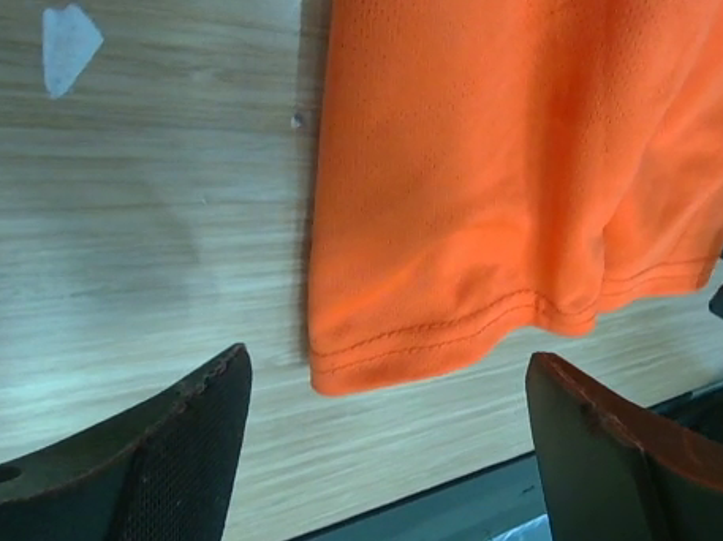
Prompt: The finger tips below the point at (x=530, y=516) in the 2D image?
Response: No.

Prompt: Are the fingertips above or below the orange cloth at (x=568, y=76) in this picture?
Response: Below.

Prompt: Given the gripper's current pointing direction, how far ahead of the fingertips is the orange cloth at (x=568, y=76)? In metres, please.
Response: About 0.055 metres.

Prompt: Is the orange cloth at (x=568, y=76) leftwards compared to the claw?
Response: No.

